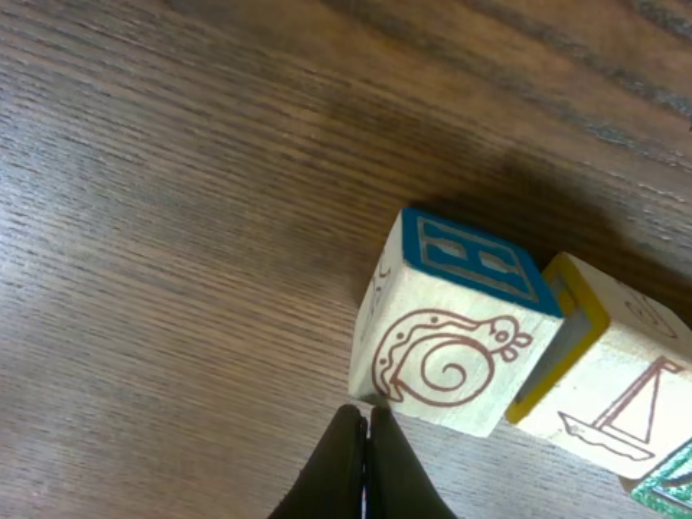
### What's the camera's distance to the point at (329, 418) in cm?
Approximately 13.3 centimetres.

### What's the camera's distance to the point at (476, 251) in cm?
Approximately 9.1 centimetres.

### What's the camera's distance to the point at (648, 198) in cm?
Approximately 9.6 centimetres.

### What's the camera's distance to the point at (515, 459) in cm?
Approximately 13.2 centimetres.

### What's the camera's distance to the point at (231, 299) in cm?
Approximately 11.8 centimetres.

### What's the camera's distance to the point at (560, 156) in cm?
Approximately 9.4 centimetres.

### distance from the point at (648, 198) to the point at (476, 251) in cm?
4.0 centimetres or so.

### In this image, is the point at (130, 176) over 18 centimetres away from the camera? True or false?
False

